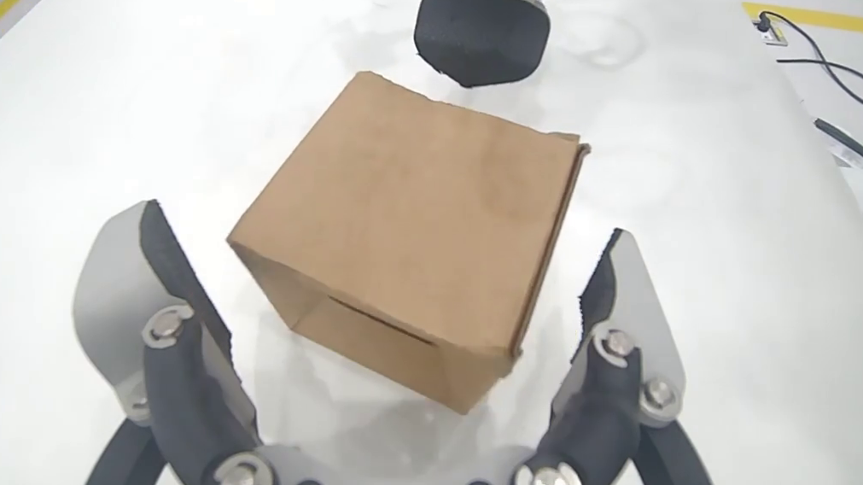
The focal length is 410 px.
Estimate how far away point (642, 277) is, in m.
0.100
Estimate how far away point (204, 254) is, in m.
0.198
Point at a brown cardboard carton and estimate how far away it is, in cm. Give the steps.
Pixel: (400, 239)
Edges: (264, 190), (540, 282)
Apparent size = √((540 - 264)² + (282 - 190)²) = 291 px
Actual size ≈ 7.9 cm
Distance = focal length × actual size / apparent size = 410 × 7.9 / 291 = 11.1 cm
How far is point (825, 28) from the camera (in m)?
1.272
